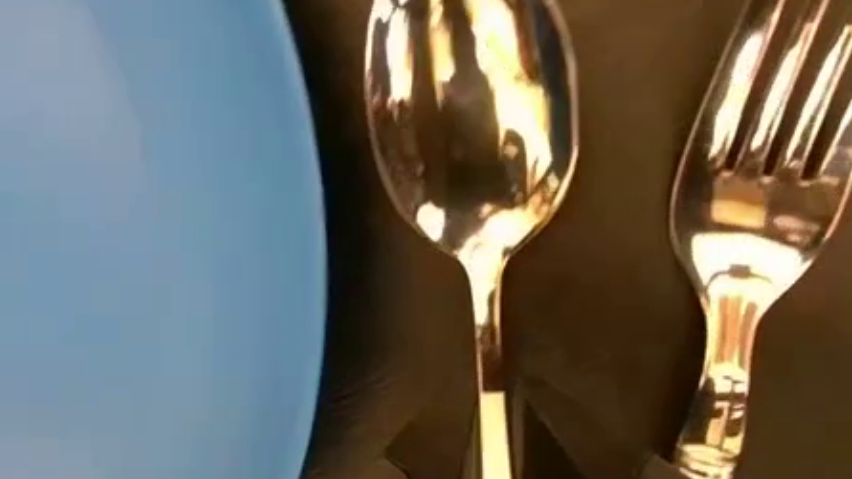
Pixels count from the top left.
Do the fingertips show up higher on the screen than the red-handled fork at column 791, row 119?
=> no
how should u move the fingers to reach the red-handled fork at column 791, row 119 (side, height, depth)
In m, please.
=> right by 0.047 meters / up by 0.048 meters / forward by 0.007 meters
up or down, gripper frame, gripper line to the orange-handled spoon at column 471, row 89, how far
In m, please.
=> up by 0.052 meters
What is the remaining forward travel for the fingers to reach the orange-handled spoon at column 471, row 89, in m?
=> ~0.012 meters
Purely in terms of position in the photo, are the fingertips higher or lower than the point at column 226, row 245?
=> lower
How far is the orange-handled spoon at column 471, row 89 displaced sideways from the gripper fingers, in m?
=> left by 0.003 meters
